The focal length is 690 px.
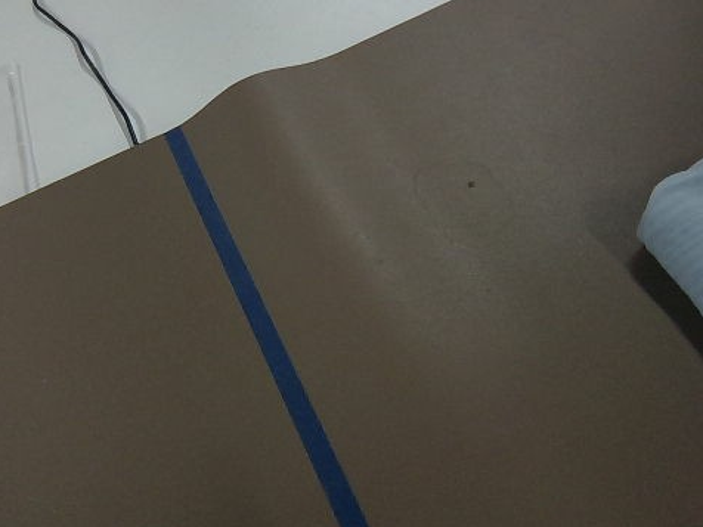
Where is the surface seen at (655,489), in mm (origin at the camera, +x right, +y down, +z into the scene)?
(113, 84, 263)

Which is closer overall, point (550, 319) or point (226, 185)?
point (550, 319)

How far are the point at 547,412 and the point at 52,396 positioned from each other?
0.216 metres

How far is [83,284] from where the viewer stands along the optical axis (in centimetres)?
33.6

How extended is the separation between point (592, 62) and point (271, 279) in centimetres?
20.4

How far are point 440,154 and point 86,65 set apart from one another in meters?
0.358

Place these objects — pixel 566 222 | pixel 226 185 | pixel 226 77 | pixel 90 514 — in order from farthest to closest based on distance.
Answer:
pixel 226 77, pixel 226 185, pixel 566 222, pixel 90 514

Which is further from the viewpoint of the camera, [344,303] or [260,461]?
[344,303]

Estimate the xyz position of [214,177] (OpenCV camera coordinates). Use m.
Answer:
(-0.071, -0.045, 0.356)

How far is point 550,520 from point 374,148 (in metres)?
0.191

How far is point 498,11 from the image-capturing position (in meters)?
0.389

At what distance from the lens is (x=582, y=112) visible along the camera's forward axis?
350 mm

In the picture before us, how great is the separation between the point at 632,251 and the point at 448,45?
15.3cm

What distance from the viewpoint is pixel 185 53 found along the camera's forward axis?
0.553 m

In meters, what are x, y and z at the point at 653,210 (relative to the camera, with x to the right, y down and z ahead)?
(0.128, -0.023, 0.297)

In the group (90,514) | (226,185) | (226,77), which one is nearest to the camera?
(90,514)

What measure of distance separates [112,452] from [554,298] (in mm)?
202

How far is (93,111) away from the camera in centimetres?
53.4

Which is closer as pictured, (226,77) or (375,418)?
(375,418)

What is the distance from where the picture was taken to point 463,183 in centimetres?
33.7

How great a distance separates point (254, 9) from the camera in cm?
56.8

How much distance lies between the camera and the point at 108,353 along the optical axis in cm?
31.6

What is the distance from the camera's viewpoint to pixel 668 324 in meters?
0.294
